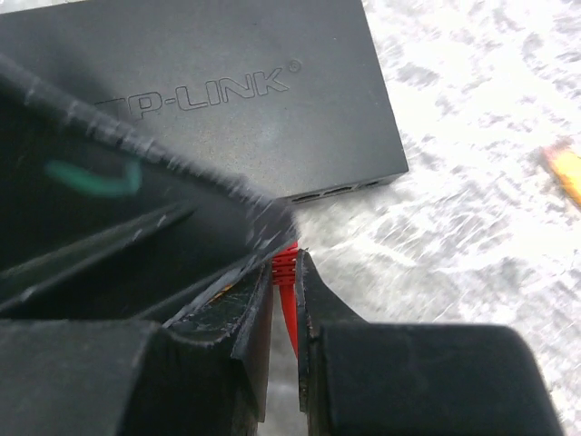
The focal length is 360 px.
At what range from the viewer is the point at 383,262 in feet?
0.54

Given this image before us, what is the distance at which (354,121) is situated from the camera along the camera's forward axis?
151mm

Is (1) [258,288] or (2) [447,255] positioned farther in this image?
(2) [447,255]

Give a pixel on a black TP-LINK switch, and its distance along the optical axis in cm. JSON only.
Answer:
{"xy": [227, 109], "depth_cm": 14.7}

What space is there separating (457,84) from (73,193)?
178 mm

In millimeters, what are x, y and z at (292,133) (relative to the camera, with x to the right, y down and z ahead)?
(-2, -34, 148)

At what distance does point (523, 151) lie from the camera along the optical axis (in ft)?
0.58

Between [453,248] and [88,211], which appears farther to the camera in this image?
[453,248]

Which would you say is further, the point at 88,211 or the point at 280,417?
the point at 280,417

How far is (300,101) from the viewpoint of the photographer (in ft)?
0.49

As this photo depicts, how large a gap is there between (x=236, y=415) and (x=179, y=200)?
50 mm

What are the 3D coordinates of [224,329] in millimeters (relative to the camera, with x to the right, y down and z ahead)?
(-15, 23, 72)

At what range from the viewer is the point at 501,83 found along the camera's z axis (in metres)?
0.18

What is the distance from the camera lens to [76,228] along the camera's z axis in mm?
73

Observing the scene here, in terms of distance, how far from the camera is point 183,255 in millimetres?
89

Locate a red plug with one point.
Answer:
(288,277)

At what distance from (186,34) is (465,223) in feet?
0.50

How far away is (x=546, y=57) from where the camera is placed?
0.18m

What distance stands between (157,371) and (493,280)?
0.566ft
